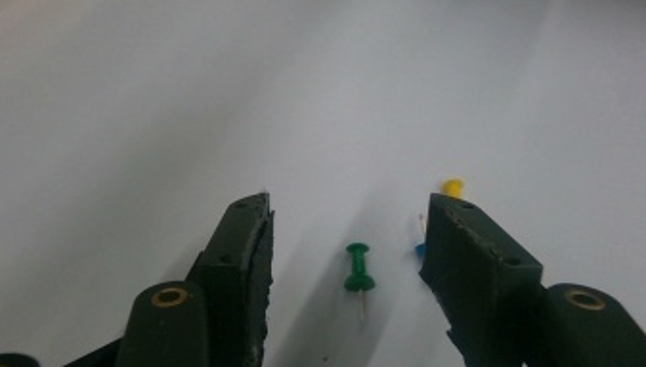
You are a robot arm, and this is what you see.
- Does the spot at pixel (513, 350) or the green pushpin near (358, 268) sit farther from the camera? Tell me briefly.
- The green pushpin near (358, 268), I'd say.
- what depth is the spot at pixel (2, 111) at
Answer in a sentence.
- The camera is 0.137 m from the spot at pixel (2, 111).
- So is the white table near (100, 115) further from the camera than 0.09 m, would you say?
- yes
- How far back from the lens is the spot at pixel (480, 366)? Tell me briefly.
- About 0.074 m.
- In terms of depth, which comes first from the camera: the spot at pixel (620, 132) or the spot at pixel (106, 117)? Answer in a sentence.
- The spot at pixel (106, 117) is closest.
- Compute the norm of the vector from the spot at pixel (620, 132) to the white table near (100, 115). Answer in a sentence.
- The distance is about 0.203 m.
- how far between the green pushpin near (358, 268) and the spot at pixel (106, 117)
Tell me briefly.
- Around 0.100 m, point to point.
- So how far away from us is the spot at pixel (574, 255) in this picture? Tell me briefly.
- 0.142 m or so.
